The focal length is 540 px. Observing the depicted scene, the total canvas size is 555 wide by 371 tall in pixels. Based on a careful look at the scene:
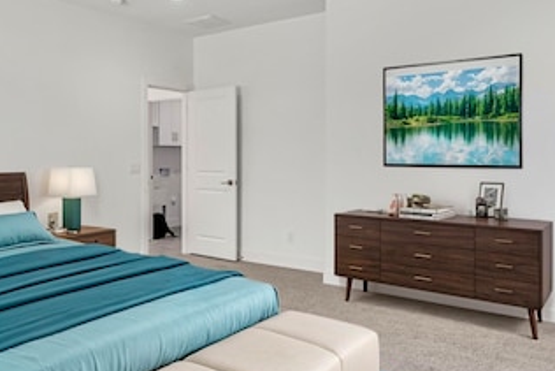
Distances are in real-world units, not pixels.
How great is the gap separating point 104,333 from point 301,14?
446 centimetres

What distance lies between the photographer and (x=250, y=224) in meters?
6.32

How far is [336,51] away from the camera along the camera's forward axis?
519 cm

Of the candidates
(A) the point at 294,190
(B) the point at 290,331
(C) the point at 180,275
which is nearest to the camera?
(B) the point at 290,331

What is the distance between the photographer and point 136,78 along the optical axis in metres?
5.69

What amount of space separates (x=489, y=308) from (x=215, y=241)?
9.66ft

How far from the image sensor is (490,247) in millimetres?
4125

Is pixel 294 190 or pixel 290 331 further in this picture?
pixel 294 190

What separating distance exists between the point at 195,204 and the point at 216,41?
1.98 meters

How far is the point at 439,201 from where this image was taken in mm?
4834

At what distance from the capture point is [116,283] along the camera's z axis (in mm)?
2825

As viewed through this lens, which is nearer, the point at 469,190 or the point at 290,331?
the point at 290,331

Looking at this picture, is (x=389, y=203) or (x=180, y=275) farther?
(x=389, y=203)

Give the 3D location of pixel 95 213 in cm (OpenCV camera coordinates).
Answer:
(-184, 29, 529)

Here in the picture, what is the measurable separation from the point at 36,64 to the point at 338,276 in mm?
3390

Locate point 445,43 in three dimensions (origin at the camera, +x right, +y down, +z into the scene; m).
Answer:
(1.33, -1.17, 4.73)

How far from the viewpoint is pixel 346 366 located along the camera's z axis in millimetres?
2350

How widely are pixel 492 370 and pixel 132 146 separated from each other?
3806 millimetres

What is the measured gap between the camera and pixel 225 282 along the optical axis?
3061 millimetres

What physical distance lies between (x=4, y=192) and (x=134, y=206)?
1596 mm

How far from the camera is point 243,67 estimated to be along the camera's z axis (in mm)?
6240

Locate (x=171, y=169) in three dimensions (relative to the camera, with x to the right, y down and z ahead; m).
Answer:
(-1.72, -0.25, 8.55)

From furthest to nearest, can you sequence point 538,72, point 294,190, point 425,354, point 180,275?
point 294,190 → point 538,72 → point 425,354 → point 180,275
